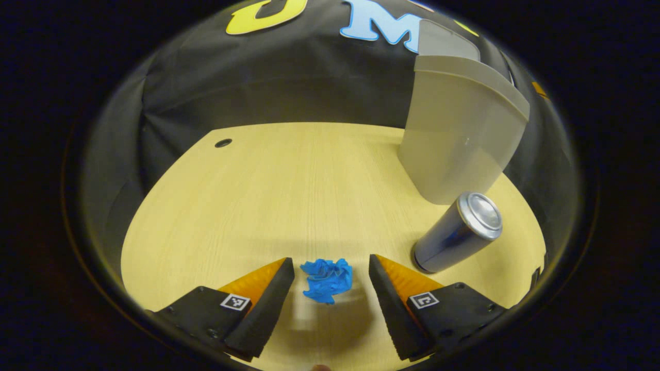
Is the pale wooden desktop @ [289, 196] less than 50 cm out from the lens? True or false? True.
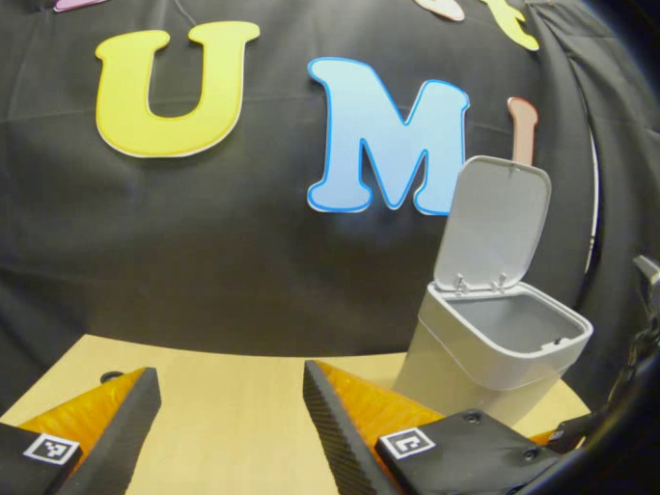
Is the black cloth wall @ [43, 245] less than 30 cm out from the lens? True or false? False.
